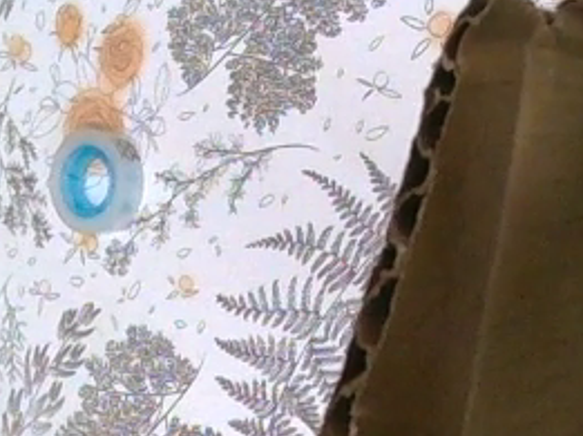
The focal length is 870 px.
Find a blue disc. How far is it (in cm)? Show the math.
Position in the image: (97, 173)
Edges: (96, 130), (96, 231)
Span in the image = 231 - 130 = 101 px
Actual span ≈ 4.8 cm
Distance = focal length * actual span / span in the image = 870 * 4.8 / 101 = 41.3 cm
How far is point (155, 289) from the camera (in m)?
0.42
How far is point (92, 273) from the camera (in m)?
0.44
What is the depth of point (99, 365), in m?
0.44
